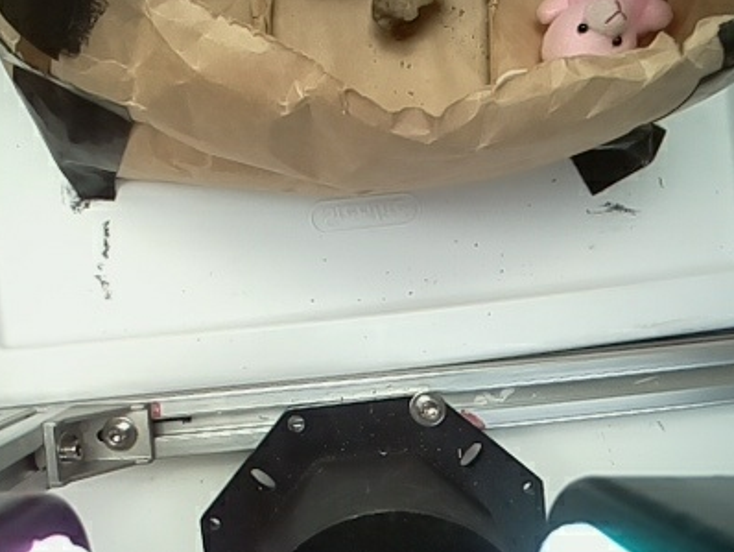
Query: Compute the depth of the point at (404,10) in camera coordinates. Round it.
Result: 27 centimetres
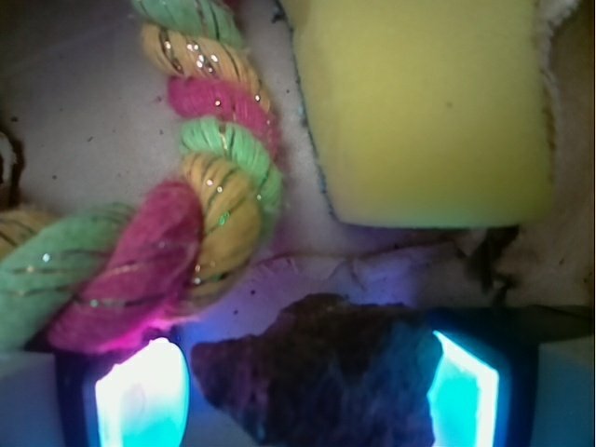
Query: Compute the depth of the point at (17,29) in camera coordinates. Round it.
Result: 6 centimetres
